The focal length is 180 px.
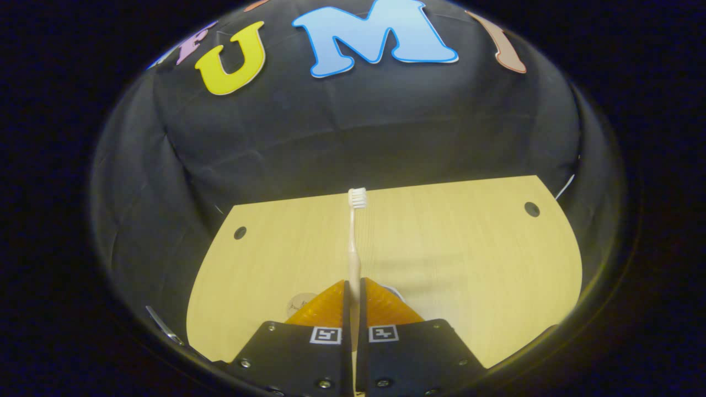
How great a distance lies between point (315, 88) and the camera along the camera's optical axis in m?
0.35

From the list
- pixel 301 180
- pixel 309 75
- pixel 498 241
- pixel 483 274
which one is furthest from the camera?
pixel 301 180

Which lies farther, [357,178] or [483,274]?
[357,178]

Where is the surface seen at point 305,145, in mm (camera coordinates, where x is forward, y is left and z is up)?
(476, 140, 188)

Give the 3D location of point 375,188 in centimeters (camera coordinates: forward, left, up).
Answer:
(54.1, -6.5, 5.1)

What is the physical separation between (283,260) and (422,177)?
449 mm

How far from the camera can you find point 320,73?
0.31 meters

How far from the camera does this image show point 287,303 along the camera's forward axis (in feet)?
0.95

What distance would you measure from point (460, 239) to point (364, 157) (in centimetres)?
34.0

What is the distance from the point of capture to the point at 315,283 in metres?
0.32

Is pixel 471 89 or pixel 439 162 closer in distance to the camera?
pixel 471 89

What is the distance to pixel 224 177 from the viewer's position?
61.4 centimetres

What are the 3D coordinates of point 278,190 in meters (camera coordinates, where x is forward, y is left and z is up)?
(0.615, 0.279, 0.053)

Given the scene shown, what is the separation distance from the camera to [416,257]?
0.32m

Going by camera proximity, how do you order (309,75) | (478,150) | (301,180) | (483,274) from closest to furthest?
(483,274)
(309,75)
(478,150)
(301,180)

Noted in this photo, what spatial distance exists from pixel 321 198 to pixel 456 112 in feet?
1.53

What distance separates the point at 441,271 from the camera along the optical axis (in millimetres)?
285

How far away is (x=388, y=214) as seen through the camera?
1.408 ft

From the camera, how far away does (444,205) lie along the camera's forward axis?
0.41m

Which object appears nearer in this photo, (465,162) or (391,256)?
(391,256)

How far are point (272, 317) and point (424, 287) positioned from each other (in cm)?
31.3

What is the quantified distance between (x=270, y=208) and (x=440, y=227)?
0.51 metres

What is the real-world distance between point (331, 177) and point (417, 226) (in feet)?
1.01
